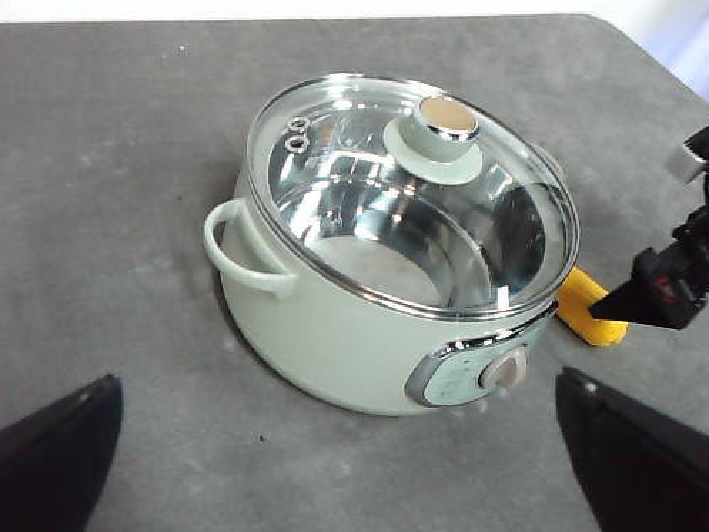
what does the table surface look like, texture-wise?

mottled grey, like concrete

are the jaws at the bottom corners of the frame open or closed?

They're open, spread wide apart.

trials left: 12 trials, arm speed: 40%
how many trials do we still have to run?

12 trials

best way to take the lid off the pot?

Grip the knob on top and lift straight up gently, since the lid is see-through and may be glass.

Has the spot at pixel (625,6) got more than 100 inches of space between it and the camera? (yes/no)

No.

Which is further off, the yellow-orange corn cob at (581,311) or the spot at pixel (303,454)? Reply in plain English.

The yellow-orange corn cob at (581,311) is more distant.

